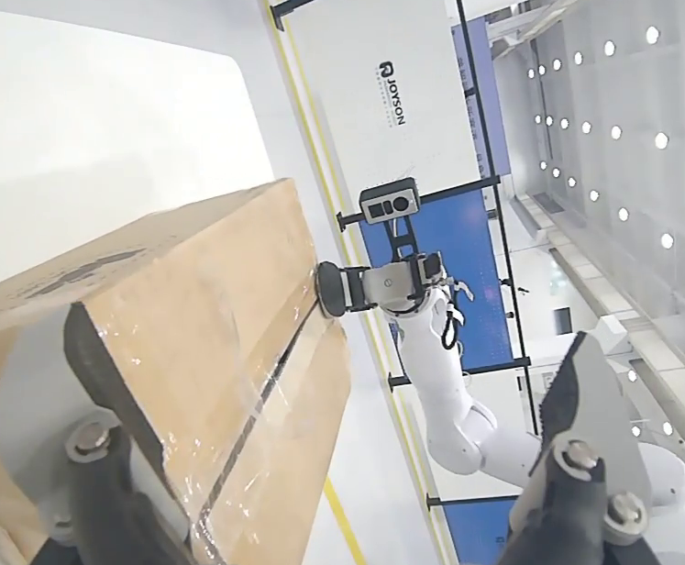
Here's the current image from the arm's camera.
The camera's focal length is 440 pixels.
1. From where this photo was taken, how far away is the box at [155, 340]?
0.20 m.
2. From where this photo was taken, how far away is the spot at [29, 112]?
0.35 m.
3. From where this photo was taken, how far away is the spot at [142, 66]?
0.51 m.
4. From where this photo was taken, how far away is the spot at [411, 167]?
3.04 m.
